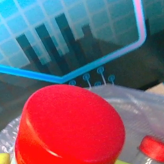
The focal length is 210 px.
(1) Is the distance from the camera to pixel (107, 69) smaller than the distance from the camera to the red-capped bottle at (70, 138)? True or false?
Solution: False.
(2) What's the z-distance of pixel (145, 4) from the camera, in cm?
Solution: Roughly 44.8 cm.
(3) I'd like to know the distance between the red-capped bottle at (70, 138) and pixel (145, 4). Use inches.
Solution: Roughly 17.5 in.
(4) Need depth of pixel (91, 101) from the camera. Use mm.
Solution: Roughly 72 mm.
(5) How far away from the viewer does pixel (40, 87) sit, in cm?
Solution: Roughly 49.3 cm.
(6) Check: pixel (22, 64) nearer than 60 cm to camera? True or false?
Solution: True.
